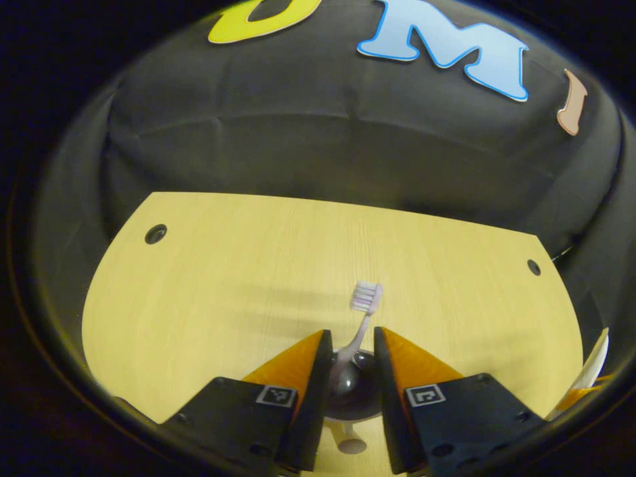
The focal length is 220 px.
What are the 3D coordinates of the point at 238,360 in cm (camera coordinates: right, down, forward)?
(-10.5, 17.0, 21.0)

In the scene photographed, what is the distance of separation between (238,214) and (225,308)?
22.3cm

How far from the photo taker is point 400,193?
19.51 inches

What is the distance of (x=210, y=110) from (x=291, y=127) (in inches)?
8.36

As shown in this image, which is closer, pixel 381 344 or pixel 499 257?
pixel 381 344

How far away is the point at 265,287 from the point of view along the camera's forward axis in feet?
0.968

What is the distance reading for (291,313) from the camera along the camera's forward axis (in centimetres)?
26.9

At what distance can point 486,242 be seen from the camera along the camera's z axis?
0.393m

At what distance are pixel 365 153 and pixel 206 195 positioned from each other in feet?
1.284

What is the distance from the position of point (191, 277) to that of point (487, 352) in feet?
1.615

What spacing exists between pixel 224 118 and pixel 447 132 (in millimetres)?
503

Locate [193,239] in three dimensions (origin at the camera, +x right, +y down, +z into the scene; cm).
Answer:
(-23.8, 0.1, 35.5)

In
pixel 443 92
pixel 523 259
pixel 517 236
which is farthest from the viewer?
pixel 517 236

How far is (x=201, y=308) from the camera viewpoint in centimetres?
25.9

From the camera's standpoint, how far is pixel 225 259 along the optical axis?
32.7 centimetres

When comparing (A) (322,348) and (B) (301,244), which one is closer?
(A) (322,348)

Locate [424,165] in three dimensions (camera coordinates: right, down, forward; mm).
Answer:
(244, -197, 426)

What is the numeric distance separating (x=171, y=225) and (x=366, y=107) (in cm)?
49.3

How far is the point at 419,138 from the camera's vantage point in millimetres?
384

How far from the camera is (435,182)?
447 mm

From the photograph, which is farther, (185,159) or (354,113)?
(185,159)

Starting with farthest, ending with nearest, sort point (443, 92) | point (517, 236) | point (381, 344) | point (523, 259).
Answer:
point (517, 236) → point (523, 259) → point (443, 92) → point (381, 344)

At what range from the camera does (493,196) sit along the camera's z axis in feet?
1.390
